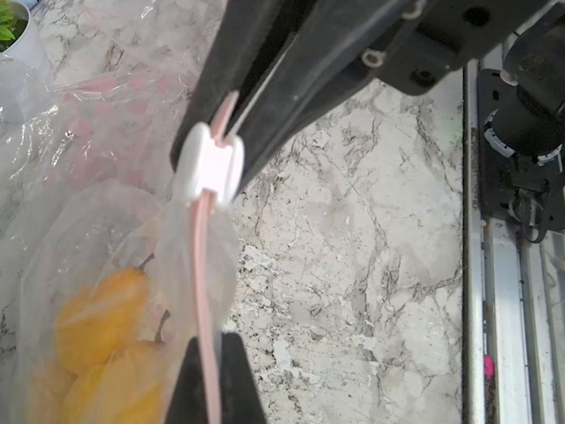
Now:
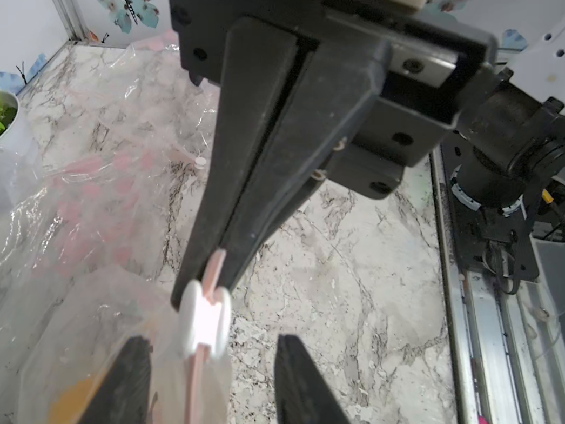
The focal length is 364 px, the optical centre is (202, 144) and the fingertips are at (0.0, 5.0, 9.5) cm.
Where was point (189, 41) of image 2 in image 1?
out of view
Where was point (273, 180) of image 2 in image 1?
[331, 32]
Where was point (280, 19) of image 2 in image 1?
out of view
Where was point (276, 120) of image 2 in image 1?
out of view
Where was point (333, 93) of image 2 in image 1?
out of view
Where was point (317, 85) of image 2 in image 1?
out of view
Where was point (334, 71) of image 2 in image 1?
out of view
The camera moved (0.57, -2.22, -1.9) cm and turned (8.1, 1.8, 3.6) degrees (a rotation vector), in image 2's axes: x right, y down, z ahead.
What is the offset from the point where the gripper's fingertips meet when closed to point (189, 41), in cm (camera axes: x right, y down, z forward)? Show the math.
Same point in image 1: out of view, so can't triangulate
Depth by eye ≈ 12.1 cm
Right of the camera ≈ -0.4 cm
Down from the camera ≈ -3.2 cm
From the fingertips = (right, down, depth) - fingertips = (-0.4, -3.2, 12.1) - (0.0, 5.0, 9.5) = (-0.4, -8.2, 2.6) cm
Between the fingers? no
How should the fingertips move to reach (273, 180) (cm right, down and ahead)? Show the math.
Same point in image 1: (331, 32)
Lens distortion: small
Corrected for the turn = (331, 32) rotated by (-8.1, -1.8, -3.6) degrees = (309, 80)
Shift in y = 80 - 180 = -100 px
Pixels from centre = 80 - 144 = -64 px
Depth = (focal length × move down - pixels from centre × move ahead) / shift = (364 × (-2.22) - (-64) × (-1.9)) / (-100) = (-808.08 - 121.6) / (-100) = -929.68 / (-100) = 9.3 cm
Right of the camera = (x - centre x) × depth / focal length = (273 - 202) × 9.3 / 364 = 1.8 cm
Down from the camera = (y - centre y) × depth / focal length = (180 - 144) × 9.3 / 364 = 0.9 cm
From the fingertips = (right, down, depth) - fingertips = (1.8, 0.9, 9.3) - (0.0, 5.0, 9.5) = (1.8, -4.1, -0.2) cm
Between the fingers? no
